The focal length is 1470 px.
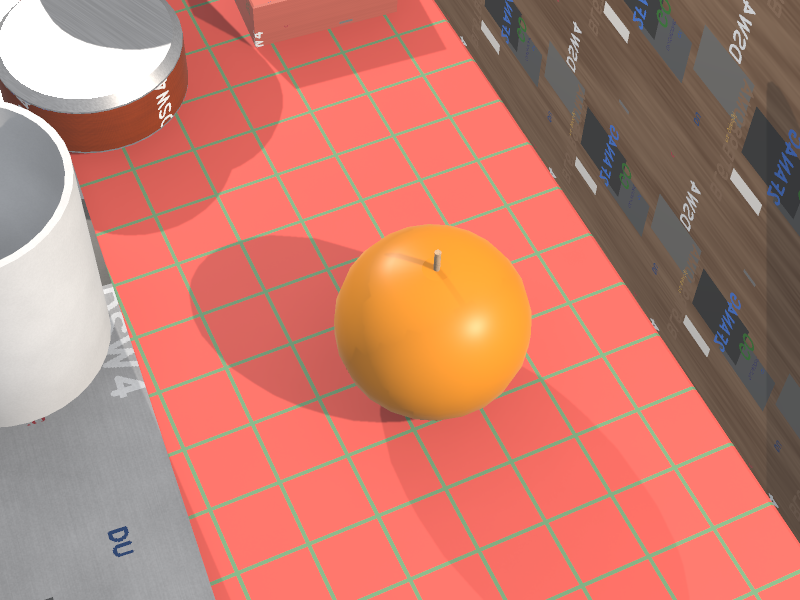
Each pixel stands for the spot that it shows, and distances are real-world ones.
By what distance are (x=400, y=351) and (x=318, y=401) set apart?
67 mm

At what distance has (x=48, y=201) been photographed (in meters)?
0.584

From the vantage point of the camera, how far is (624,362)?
1.998ft

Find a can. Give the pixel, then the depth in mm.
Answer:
[95,68], 645 mm

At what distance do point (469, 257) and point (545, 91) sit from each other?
24.77 inches

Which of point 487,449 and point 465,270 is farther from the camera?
point 487,449

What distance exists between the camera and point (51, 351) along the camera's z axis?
55.6cm

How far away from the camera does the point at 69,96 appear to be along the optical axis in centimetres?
63.6

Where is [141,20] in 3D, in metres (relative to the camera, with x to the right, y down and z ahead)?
(-0.117, -0.126, 0.663)

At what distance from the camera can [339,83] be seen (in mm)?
695

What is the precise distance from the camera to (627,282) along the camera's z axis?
1136mm

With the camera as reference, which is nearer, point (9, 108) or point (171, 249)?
point (9, 108)

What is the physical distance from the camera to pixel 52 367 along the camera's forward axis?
1.849ft

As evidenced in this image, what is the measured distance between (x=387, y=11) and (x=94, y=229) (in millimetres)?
186

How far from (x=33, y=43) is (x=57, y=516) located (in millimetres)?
220

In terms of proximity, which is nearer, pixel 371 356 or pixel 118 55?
pixel 371 356

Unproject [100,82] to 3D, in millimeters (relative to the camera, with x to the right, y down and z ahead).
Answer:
(-131, -95, 641)

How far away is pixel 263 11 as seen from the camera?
2.262 feet
